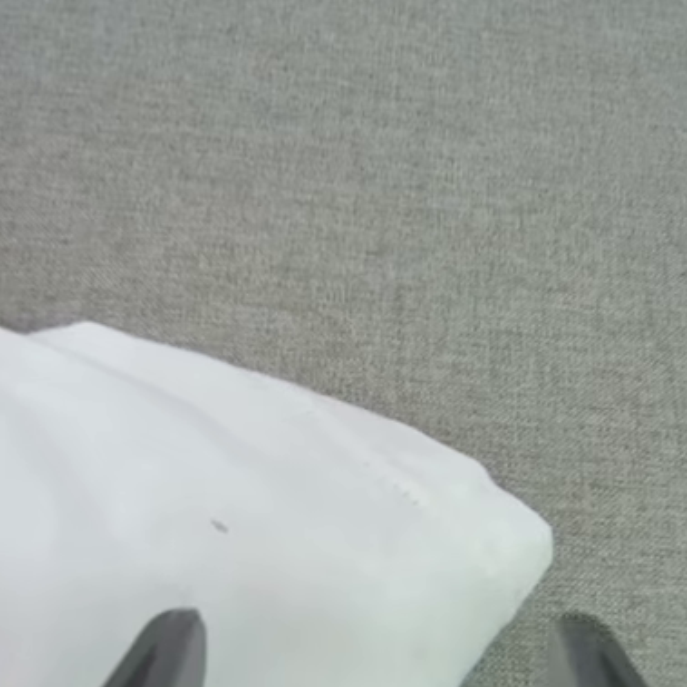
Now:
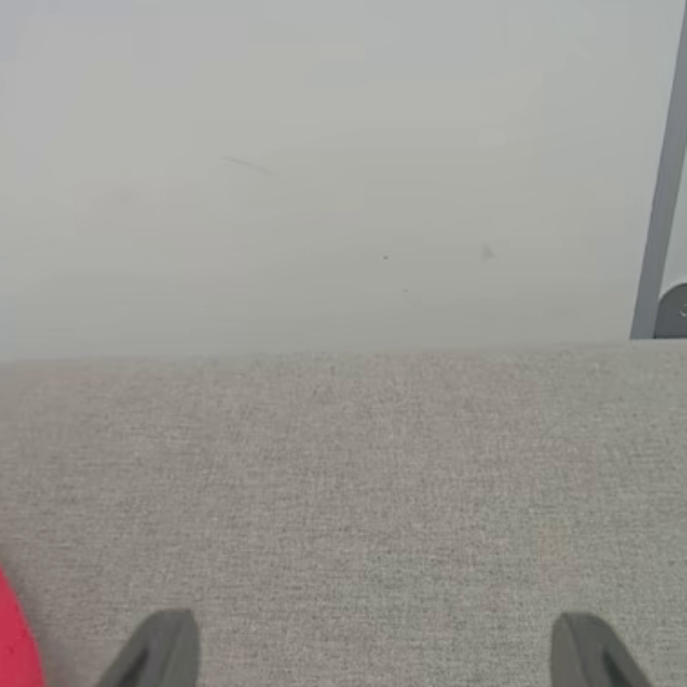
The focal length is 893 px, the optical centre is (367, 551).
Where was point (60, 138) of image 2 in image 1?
out of view
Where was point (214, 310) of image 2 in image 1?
out of view
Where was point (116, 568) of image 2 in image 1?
out of view
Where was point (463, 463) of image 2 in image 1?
out of view
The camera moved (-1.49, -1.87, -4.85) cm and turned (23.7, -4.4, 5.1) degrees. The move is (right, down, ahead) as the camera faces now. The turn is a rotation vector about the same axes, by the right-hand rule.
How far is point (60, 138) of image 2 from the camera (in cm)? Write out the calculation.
Same point in image 1: out of view, so can't triangulate
Depth ≈ 51.1 cm
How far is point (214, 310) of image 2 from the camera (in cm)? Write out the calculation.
Same point in image 1: out of view, so can't triangulate
Depth ≈ 58.5 cm
